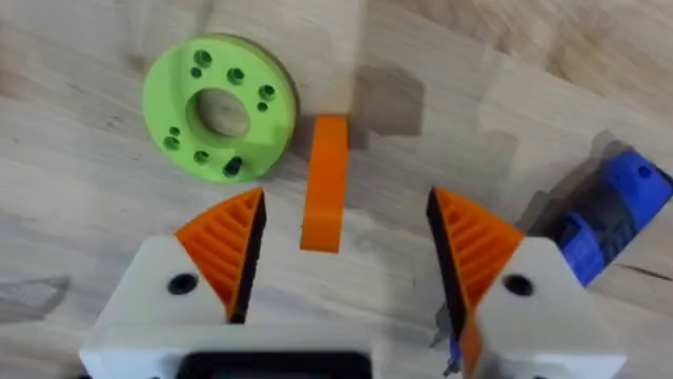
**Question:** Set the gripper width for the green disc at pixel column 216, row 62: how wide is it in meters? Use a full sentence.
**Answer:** To fit around the green disc at pixel column 216, row 62, the fingers should spread 0.084 m.

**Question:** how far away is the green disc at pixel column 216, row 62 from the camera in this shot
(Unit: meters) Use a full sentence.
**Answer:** Along the camera's viewing axis, the green disc at pixel column 216, row 62 is 0.209 m out.

